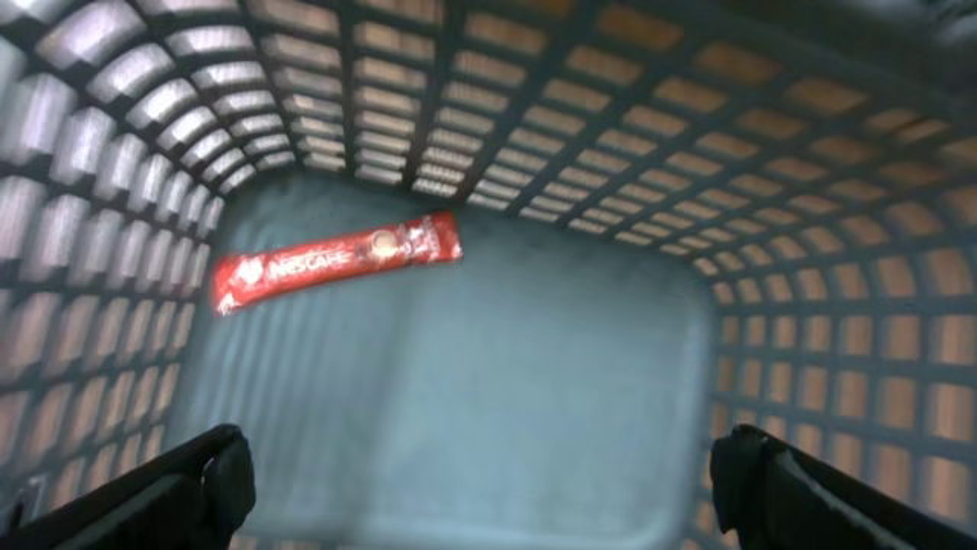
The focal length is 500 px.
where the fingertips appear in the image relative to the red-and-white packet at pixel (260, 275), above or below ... below
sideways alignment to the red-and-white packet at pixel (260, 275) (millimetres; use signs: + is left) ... +144
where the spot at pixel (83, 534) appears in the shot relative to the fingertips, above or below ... below
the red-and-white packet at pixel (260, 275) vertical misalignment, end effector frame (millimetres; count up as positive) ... -64
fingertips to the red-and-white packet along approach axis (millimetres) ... 207
